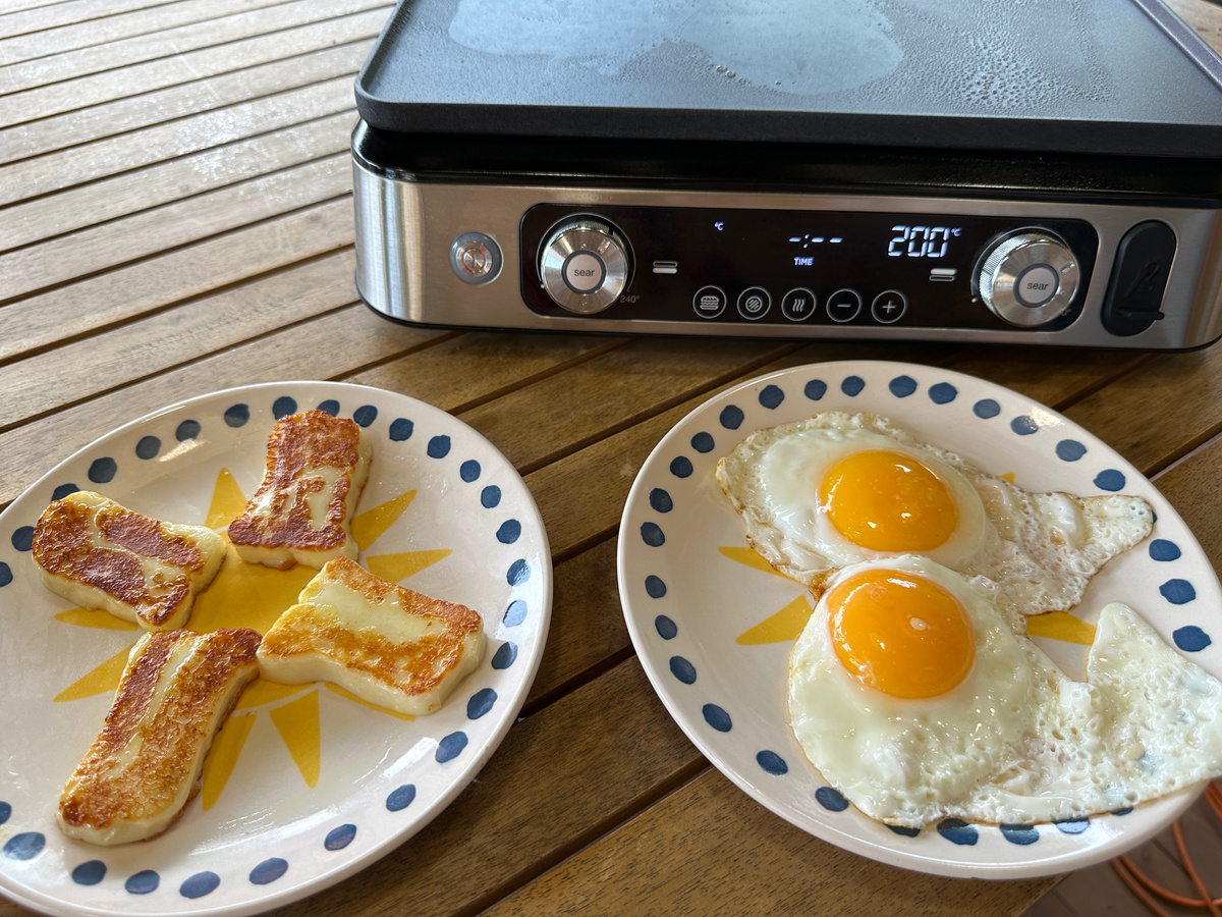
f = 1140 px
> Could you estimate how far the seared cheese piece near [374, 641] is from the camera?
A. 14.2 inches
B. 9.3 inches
A
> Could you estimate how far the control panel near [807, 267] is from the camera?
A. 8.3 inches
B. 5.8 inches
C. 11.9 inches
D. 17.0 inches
D
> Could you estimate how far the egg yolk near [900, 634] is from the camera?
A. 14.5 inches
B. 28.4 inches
A
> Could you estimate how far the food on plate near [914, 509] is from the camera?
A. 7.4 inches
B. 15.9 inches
B
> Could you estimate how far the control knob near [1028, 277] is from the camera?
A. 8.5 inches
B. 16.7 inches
B
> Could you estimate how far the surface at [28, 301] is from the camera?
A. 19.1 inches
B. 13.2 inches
A
